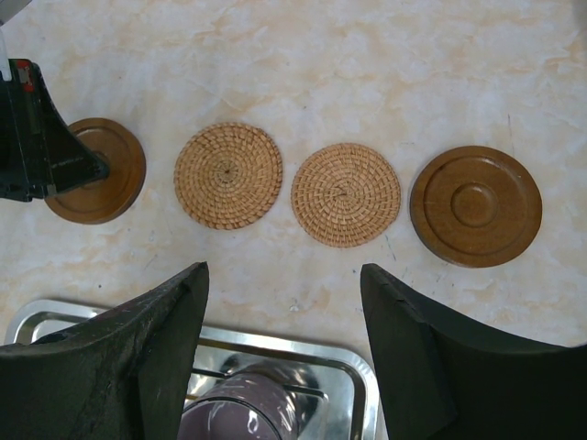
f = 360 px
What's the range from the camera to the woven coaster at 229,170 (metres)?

0.346 metres

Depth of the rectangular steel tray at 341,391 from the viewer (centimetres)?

30.7 centimetres

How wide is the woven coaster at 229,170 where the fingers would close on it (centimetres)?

10.6 centimetres

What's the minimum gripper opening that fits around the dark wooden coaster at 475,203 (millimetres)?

110 millimetres

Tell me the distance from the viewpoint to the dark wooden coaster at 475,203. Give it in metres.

0.316 metres

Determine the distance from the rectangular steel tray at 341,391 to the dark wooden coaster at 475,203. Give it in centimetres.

20.1 centimetres

